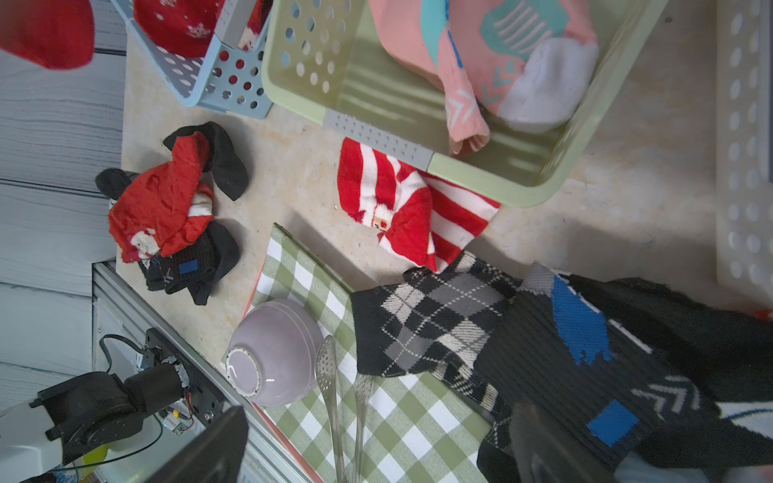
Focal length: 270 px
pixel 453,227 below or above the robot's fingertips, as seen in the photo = above
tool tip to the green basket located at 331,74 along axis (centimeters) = 20.9
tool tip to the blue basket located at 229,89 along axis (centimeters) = 21.5
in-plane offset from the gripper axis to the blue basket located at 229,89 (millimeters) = left: 138 / up: 105
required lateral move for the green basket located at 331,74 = left
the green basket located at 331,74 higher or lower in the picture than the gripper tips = higher
